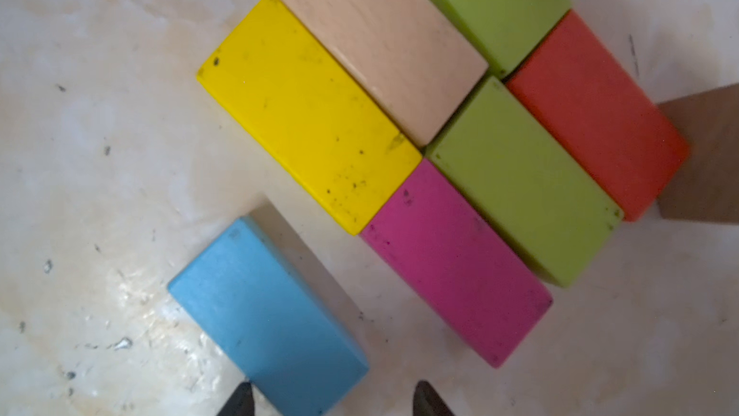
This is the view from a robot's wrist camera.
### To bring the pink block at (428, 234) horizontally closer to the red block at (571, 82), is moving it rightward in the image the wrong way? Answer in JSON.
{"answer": "no"}

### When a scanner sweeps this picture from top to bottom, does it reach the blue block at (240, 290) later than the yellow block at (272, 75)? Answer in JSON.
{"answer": "yes"}

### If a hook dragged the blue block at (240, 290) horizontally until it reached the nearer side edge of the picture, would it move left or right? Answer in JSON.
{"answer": "left"}

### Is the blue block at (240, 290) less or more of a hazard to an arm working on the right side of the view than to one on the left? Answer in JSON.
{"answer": "less"}

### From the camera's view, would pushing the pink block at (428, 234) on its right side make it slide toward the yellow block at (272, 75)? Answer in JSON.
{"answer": "yes"}

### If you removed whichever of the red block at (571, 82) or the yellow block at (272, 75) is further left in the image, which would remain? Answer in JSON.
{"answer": "the red block"}

